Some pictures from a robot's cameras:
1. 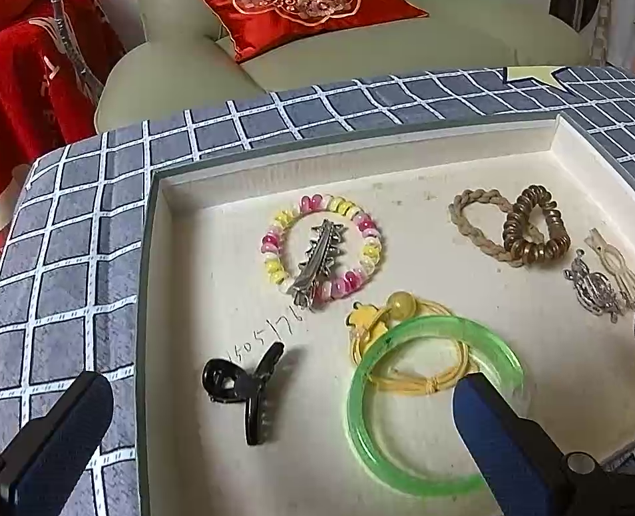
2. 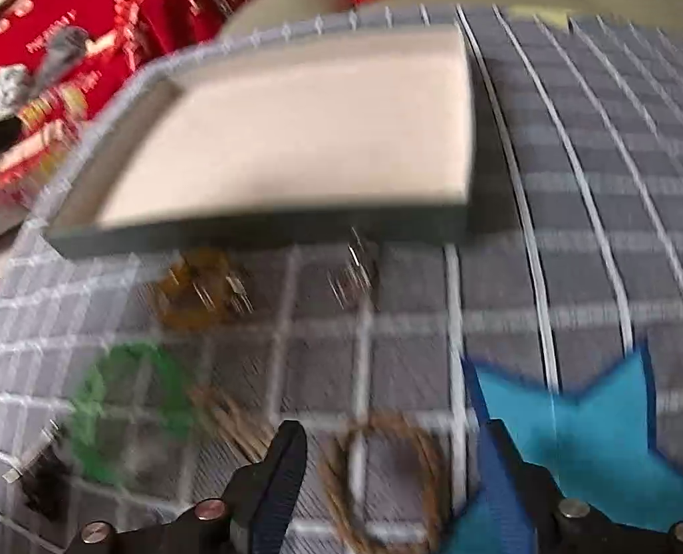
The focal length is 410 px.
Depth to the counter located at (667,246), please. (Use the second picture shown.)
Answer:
~6.4 inches
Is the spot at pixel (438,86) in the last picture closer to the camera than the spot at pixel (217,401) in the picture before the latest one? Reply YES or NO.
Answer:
NO
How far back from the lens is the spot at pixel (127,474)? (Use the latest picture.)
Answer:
~6.5 inches
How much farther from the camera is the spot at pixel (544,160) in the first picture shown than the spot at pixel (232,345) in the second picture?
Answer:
3.1 inches
